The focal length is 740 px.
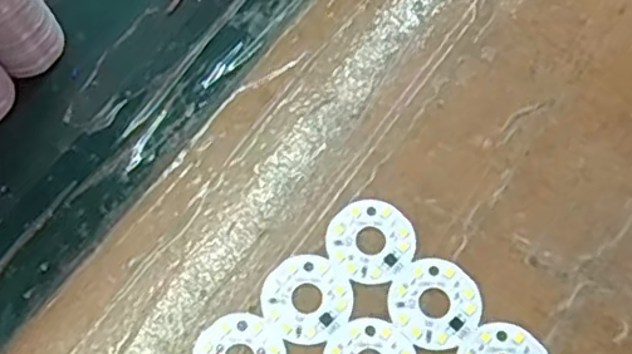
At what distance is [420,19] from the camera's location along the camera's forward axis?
30.8cm

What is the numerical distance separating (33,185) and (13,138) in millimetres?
24

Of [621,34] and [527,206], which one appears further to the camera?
[621,34]

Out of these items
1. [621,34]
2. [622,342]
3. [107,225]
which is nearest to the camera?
[622,342]

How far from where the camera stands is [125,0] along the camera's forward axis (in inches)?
12.68

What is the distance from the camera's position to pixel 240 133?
28.7cm

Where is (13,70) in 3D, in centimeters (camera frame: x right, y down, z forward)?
(-12.4, -4.4, 30.0)

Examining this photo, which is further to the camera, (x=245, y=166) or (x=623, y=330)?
(x=245, y=166)

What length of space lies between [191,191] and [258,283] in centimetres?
4.5

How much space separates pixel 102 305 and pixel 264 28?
13.2cm

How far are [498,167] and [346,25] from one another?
85mm

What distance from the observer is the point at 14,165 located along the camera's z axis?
0.946 ft

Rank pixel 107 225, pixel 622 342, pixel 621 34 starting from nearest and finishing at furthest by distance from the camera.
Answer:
pixel 622 342 < pixel 107 225 < pixel 621 34

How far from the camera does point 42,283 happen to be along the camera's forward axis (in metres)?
0.267

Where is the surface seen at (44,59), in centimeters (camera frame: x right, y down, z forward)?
(-11.2, -4.9, 30.3)

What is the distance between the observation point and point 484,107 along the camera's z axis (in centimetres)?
28.9

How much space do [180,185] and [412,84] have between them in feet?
0.324

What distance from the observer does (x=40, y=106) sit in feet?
0.982

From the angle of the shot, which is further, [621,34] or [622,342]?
[621,34]

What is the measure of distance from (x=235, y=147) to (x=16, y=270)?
3.64 inches

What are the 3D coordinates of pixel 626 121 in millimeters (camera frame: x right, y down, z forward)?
(118, -21, 286)

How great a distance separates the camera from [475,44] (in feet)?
0.988

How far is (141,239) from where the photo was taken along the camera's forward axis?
0.270m
